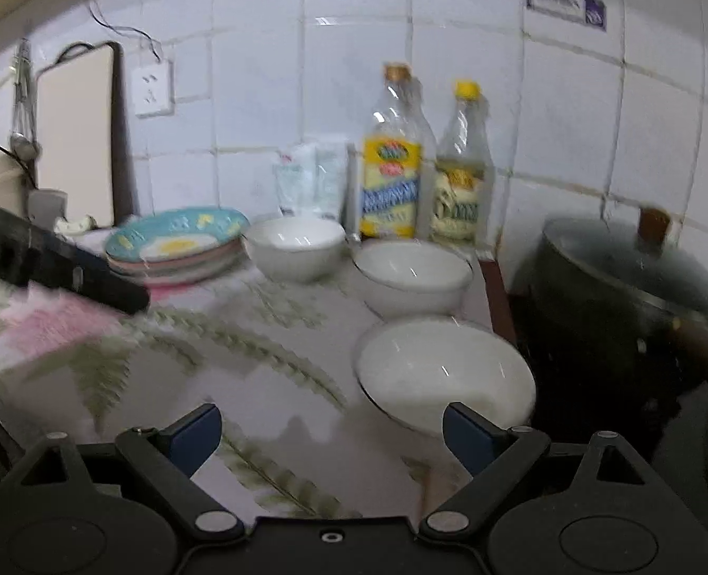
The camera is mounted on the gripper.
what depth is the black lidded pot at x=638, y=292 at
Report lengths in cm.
The camera is separated from the black lidded pot at x=638, y=292 by 26.2cm.
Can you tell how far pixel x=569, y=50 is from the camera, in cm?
Pixel x=569, y=50 has a depth from the camera of 40.6cm.
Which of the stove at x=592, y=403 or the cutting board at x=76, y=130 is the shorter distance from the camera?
The stove at x=592, y=403 and the cutting board at x=76, y=130 differ in depth, and the closer of them is the stove.
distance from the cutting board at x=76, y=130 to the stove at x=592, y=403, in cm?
Straight-line distance, the cutting board at x=76, y=130 to the stove at x=592, y=403: 91.5cm.
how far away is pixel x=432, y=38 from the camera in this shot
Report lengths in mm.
The distance between the lens and pixel x=432, y=38 is 450mm.
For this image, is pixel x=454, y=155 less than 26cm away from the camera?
No
